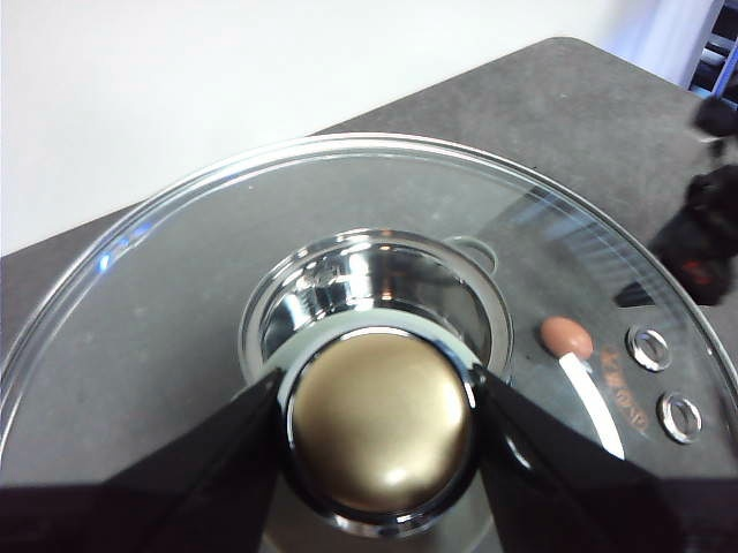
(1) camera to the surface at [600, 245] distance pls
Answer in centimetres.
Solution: 20.7 cm.
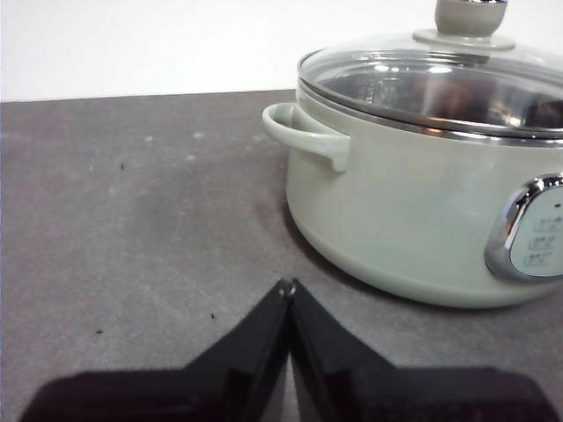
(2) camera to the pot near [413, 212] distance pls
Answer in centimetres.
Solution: 23.5 cm.
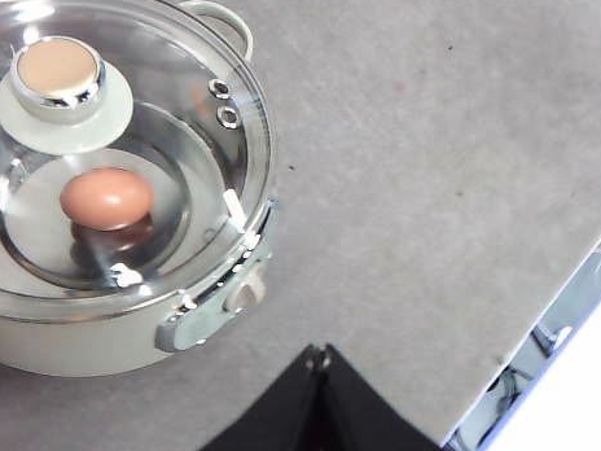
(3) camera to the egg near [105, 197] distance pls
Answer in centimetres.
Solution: 39.3 cm.
